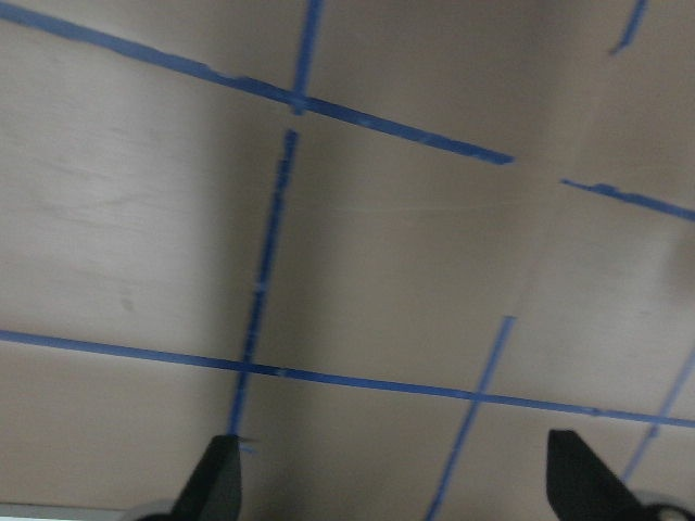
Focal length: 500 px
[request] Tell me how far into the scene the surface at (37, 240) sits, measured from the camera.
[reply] ~438 mm
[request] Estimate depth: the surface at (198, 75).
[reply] ~395 mm
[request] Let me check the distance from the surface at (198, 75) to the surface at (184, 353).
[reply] ~251 mm
